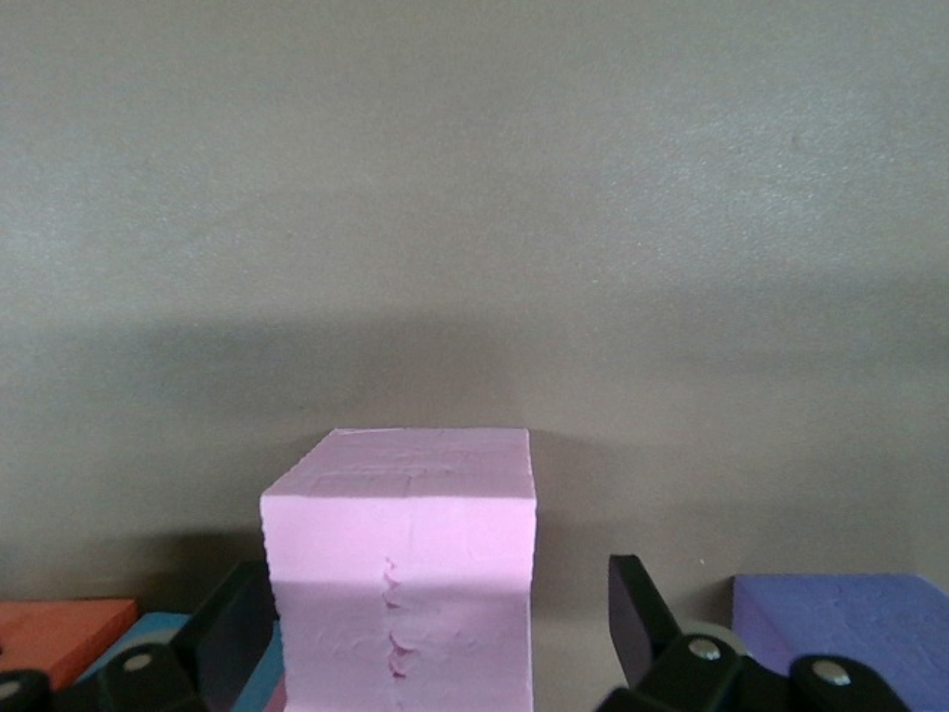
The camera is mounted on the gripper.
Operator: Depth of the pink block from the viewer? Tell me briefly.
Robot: 132 mm or so.
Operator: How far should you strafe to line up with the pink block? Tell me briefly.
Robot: 7 mm to the left or so.
